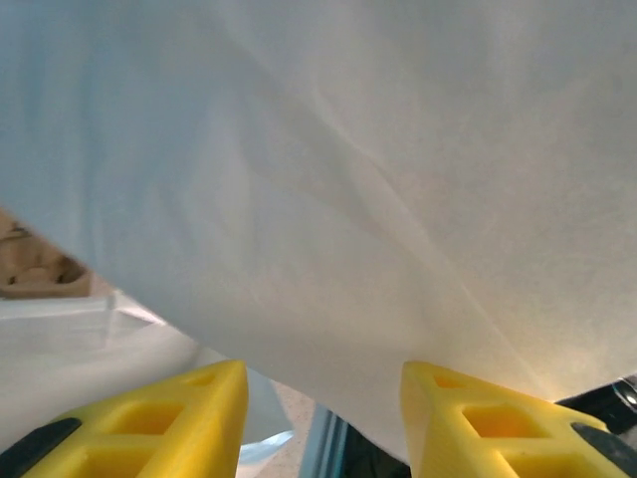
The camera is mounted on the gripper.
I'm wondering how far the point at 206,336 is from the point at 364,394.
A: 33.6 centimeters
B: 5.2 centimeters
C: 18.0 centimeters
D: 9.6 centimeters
B
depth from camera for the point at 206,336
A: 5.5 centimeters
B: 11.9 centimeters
B
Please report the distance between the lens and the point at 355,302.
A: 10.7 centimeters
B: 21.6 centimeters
A
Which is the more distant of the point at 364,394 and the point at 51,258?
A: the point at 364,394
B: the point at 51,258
B
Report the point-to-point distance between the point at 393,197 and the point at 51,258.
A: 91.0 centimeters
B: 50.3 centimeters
B
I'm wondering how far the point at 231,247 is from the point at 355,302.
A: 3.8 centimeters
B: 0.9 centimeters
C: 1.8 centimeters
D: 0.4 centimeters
A
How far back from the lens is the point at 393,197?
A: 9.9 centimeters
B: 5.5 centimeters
A
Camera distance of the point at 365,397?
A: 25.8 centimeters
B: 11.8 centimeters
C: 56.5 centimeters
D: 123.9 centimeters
B
